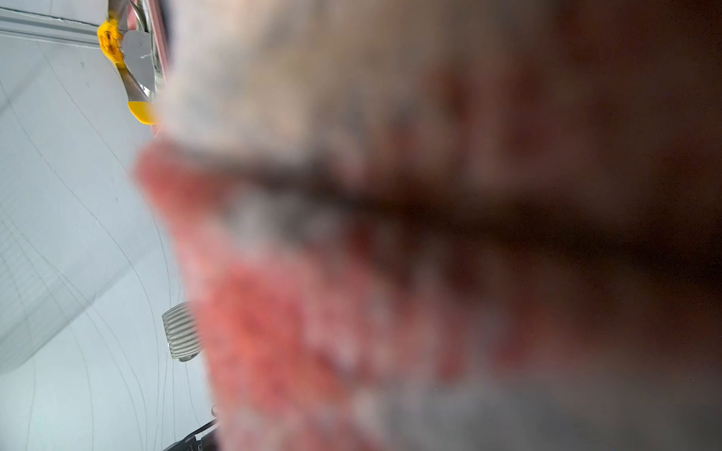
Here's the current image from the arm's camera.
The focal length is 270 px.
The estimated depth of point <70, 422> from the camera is 57 centimeters.
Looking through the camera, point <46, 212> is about 53 centimeters away.
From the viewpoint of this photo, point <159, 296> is 66 centimeters away.
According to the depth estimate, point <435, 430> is 5 centimeters from the camera.
